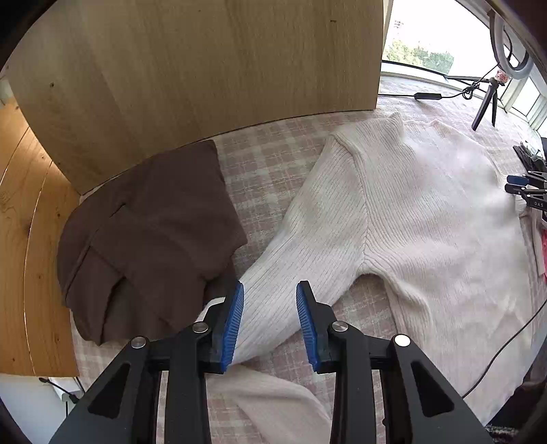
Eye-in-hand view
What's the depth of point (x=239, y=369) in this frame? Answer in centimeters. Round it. It's 17 centimeters away.
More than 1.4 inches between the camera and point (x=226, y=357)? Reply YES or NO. YES
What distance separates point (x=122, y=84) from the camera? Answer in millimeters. 174 millimeters, roughly.
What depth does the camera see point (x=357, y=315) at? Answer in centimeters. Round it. Maybe 18 centimeters.
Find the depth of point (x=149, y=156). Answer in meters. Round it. 0.28 meters.
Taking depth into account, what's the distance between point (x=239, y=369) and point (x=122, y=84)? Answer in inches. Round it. It's about 15 inches.
